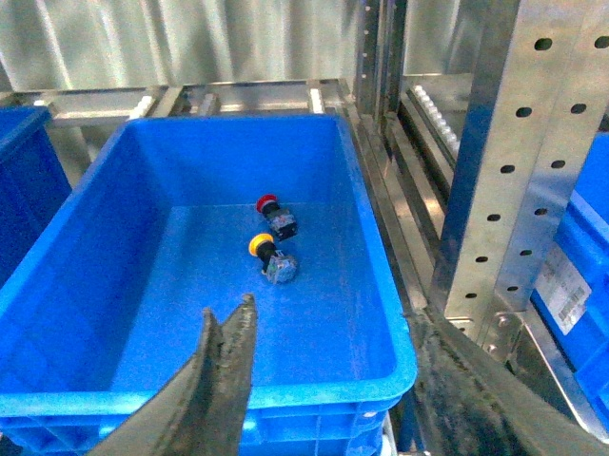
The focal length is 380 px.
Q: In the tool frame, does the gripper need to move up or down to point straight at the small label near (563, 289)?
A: Down
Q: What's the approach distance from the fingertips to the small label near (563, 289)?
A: 9.1 inches
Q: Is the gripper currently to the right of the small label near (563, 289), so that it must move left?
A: No
